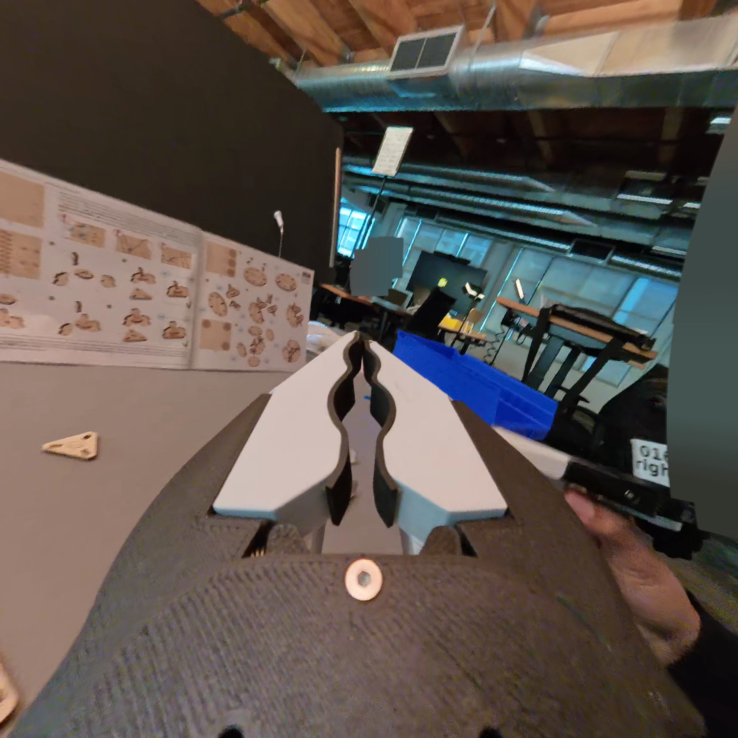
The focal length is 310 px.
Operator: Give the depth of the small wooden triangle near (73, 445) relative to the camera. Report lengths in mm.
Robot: about 216 mm
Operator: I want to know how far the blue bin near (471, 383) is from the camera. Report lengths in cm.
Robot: about 52.1 cm
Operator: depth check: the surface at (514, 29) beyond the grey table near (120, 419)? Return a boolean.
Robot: true
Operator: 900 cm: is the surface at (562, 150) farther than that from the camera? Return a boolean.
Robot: false
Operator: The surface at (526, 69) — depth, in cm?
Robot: about 222.5 cm
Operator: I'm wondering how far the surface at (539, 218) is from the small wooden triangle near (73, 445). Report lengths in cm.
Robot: about 605.0 cm
